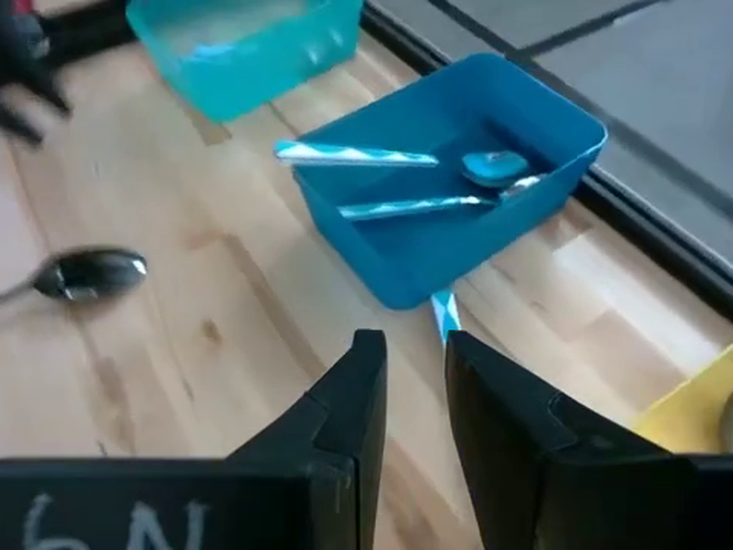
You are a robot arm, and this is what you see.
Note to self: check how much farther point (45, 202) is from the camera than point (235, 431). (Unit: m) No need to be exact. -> Roughly 0.11 meters farther from the camera.
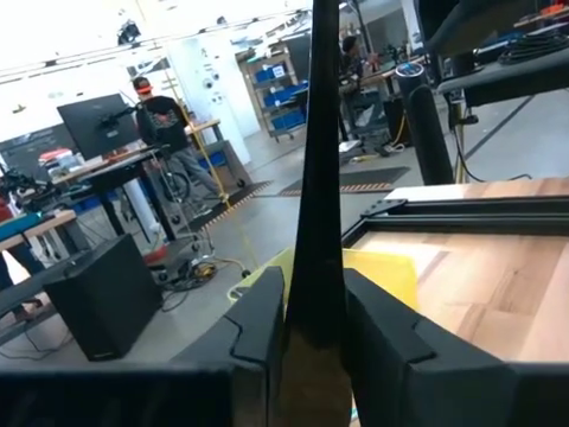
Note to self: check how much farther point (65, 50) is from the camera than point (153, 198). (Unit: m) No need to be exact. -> Roughly 1.06 meters farther from the camera.
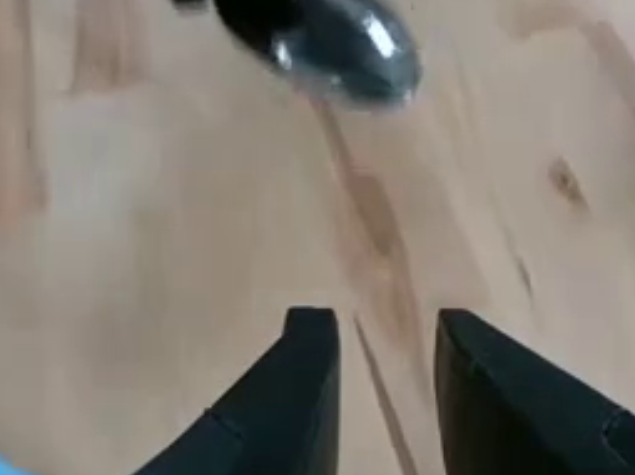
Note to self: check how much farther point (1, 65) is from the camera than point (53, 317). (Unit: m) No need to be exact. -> Roughly 0.05 meters farther from the camera.
